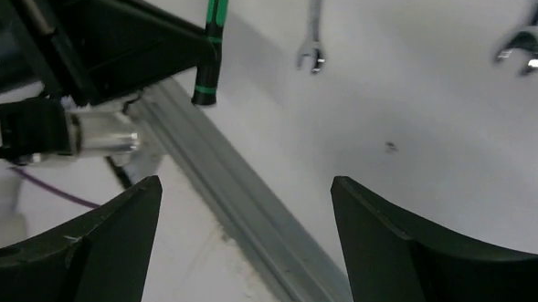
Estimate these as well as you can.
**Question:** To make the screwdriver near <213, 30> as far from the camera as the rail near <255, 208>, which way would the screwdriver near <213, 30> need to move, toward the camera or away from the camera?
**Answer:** Away from the camera.

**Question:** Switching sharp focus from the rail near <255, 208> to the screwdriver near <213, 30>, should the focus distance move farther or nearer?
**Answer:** Nearer.

